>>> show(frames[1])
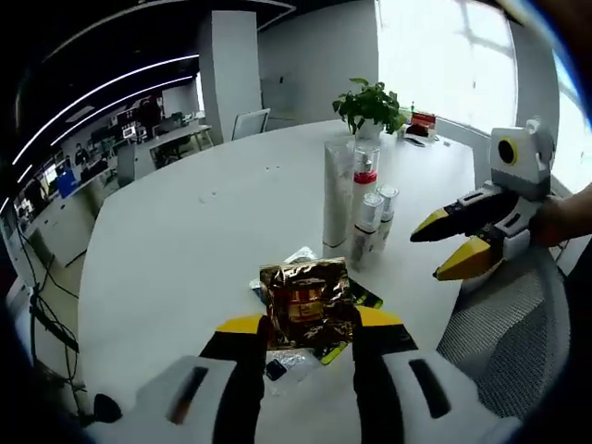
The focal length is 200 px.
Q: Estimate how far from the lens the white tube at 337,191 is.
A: 23.3 centimeters.
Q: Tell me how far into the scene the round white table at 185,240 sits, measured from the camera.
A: 36.5 centimeters.
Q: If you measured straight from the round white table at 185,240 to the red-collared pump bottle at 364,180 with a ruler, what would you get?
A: 36.6 centimeters.
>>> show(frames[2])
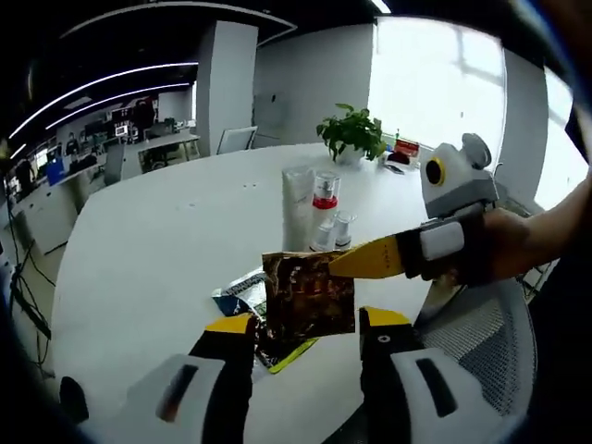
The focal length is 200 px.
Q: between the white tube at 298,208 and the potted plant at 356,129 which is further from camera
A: The potted plant.
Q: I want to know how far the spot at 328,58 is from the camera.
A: 213.8 centimeters.
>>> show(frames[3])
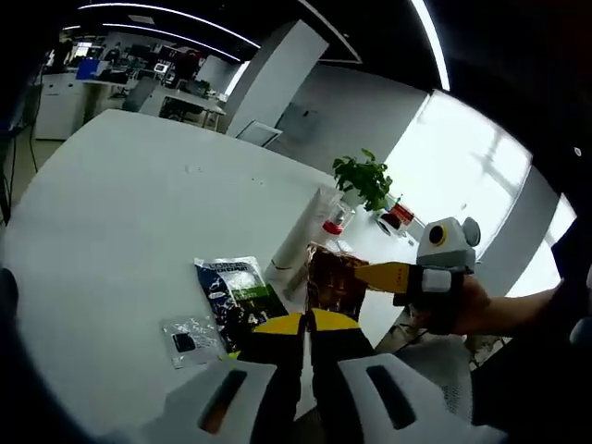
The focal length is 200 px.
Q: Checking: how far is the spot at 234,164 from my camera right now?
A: 69.7 centimeters.
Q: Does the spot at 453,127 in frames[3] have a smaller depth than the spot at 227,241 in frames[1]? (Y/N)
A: N.
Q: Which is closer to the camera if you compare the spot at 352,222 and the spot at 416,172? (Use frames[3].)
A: The spot at 352,222.
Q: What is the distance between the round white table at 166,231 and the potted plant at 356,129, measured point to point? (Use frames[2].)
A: 92.4 centimeters.
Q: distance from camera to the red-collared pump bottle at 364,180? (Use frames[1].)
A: 26.3 centimeters.
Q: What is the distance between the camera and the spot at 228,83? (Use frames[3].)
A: 455.3 centimeters.
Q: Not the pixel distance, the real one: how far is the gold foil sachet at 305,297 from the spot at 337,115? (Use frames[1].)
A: 295.7 centimeters.
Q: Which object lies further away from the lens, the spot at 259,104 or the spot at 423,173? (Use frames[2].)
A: The spot at 259,104.
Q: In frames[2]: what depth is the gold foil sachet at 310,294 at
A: 12.7 centimeters.
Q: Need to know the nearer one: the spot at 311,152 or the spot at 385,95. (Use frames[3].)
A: The spot at 385,95.
